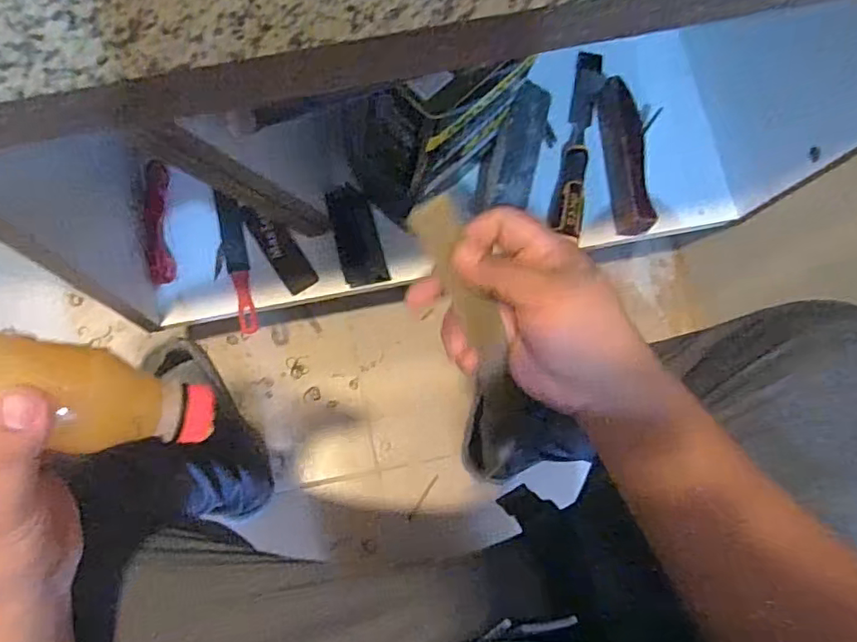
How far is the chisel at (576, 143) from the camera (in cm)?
75.5
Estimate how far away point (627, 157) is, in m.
0.710
